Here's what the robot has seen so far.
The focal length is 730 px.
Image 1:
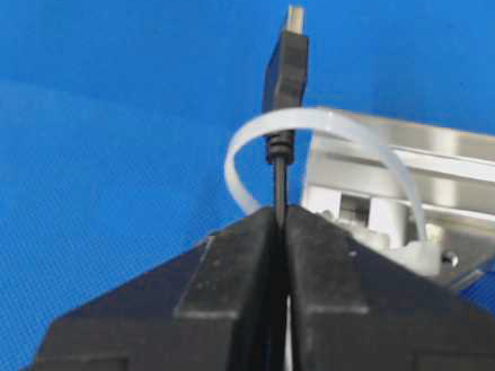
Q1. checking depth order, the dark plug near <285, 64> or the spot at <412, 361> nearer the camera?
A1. the spot at <412, 361>

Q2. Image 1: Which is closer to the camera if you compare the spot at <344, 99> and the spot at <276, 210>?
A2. the spot at <276, 210>

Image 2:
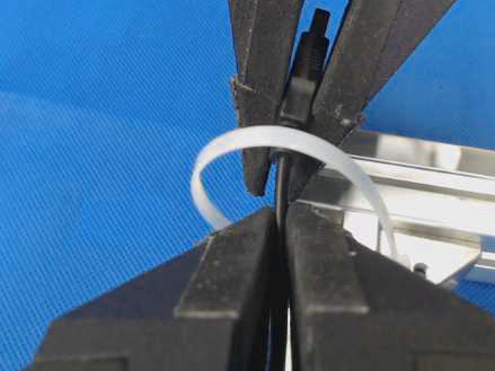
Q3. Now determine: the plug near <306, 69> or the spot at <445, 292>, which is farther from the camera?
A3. the plug near <306, 69>

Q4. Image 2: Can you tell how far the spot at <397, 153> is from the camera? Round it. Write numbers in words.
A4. twenty-one centimetres

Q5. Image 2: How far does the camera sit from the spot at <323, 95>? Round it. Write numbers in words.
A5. fifteen centimetres

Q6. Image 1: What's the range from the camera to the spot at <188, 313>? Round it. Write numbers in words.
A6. nine centimetres

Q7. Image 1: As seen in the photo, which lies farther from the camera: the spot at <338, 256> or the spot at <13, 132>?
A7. the spot at <13, 132>

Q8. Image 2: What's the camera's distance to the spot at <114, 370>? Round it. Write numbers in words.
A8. eight centimetres

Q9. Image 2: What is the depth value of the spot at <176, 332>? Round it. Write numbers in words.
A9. nine centimetres

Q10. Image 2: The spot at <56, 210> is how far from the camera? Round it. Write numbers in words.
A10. twenty-two centimetres

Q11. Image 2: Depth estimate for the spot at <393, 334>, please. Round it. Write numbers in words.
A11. nine centimetres

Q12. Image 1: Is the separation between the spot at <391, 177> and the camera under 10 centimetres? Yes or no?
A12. no

